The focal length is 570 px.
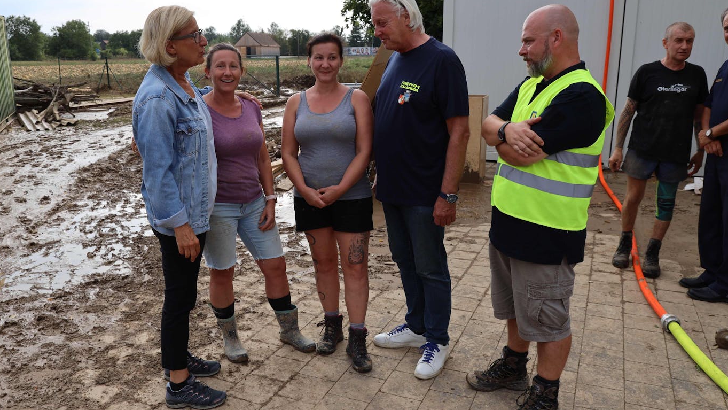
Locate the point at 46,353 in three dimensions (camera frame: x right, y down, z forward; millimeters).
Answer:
(-1961, 913, 3482)

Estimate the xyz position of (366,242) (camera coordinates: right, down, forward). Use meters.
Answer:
(0.01, 0.22, 3.32)

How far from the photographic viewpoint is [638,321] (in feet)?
12.6

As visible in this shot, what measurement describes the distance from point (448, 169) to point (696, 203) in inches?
213

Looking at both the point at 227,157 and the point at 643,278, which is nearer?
the point at 227,157

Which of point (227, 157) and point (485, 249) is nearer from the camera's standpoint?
point (227, 157)

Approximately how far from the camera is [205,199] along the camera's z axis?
109 inches

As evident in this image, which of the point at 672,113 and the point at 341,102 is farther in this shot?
the point at 672,113

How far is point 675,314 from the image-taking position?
157 inches

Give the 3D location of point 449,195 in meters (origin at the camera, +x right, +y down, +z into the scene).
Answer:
(0.45, -0.05, 3.00)

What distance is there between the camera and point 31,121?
1357 centimetres

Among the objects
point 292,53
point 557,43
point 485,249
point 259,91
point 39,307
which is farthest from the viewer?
point 292,53

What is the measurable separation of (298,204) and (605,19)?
6.63 metres

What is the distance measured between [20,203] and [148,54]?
5376 mm

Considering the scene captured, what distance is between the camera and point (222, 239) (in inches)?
122

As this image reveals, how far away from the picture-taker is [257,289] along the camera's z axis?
4447 mm

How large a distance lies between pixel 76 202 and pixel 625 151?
7.68 m

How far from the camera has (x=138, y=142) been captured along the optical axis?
2555 mm

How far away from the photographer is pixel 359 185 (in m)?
3.23

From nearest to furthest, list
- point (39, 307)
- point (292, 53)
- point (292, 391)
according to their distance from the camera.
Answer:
point (292, 391) < point (39, 307) < point (292, 53)

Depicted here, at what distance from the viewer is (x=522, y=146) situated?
245 cm

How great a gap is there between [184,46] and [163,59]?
0.37 feet

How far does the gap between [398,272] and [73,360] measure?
2549mm
